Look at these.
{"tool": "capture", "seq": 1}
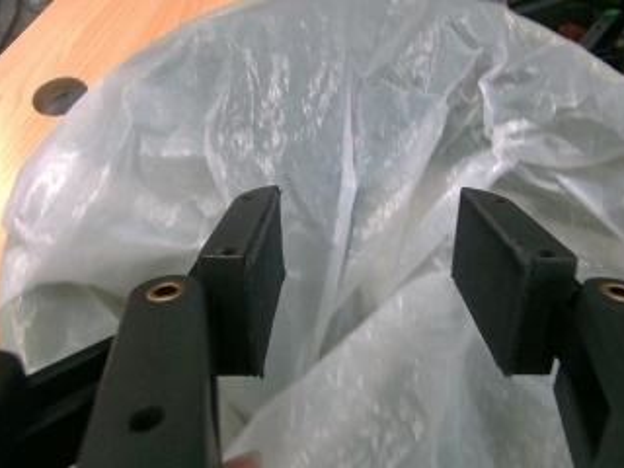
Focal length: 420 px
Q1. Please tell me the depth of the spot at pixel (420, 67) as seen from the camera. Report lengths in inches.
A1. approximately 5.5in

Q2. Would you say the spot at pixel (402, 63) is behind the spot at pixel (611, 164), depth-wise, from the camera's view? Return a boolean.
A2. true

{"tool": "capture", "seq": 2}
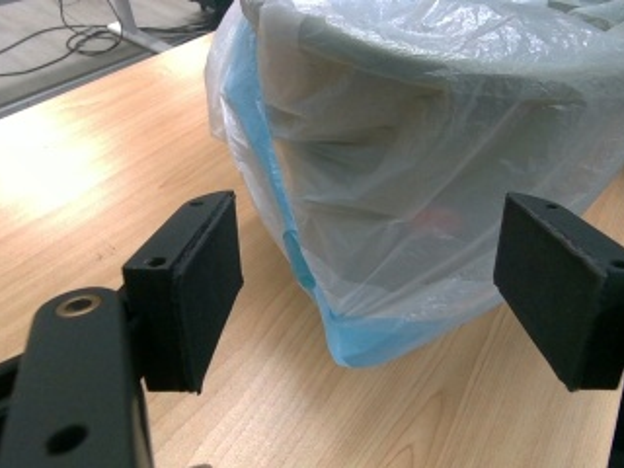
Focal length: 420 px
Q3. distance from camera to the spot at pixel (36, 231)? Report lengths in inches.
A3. approximately 14.0in

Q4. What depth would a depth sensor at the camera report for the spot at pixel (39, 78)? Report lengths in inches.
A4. approximately 68.5in

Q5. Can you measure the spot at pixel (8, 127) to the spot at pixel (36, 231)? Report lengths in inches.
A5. approximately 6.6in

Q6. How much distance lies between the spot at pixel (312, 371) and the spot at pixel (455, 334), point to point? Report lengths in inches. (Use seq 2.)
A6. approximately 4.1in

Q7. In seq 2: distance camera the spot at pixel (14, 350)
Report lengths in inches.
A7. approximately 11.3in

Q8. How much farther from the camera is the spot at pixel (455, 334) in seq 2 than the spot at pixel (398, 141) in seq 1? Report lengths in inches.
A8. 6.0in

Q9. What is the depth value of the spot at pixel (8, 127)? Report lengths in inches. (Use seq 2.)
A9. approximately 17.8in

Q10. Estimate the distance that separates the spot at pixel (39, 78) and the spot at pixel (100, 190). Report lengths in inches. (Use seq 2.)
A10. approximately 67.3in

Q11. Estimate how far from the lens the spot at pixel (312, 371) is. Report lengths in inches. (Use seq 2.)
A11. approximately 10.8in

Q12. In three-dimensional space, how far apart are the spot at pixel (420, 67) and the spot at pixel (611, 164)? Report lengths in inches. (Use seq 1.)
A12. approximately 2.7in

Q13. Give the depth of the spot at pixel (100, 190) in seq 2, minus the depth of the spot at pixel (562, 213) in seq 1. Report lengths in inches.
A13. 10.4in

